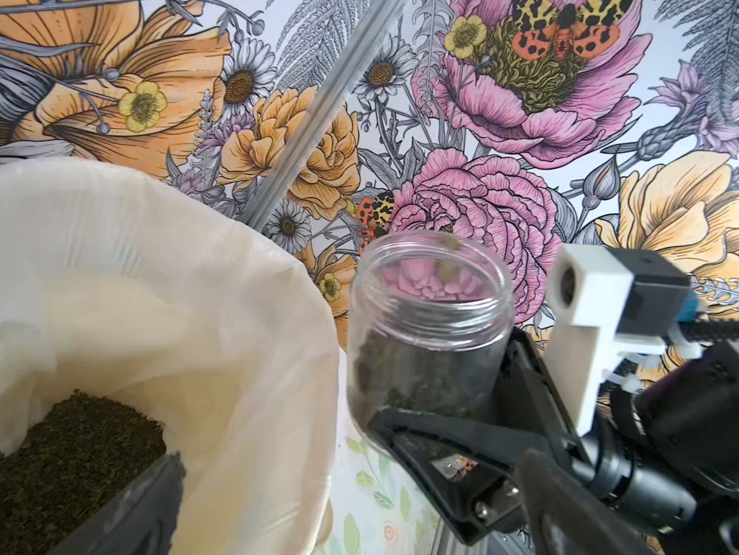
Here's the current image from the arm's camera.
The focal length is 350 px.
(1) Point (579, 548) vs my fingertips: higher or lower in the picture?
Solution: lower
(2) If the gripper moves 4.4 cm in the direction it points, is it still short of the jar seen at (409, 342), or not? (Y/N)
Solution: Y
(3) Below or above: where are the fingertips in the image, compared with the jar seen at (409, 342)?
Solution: below
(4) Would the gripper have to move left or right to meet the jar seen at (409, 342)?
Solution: right
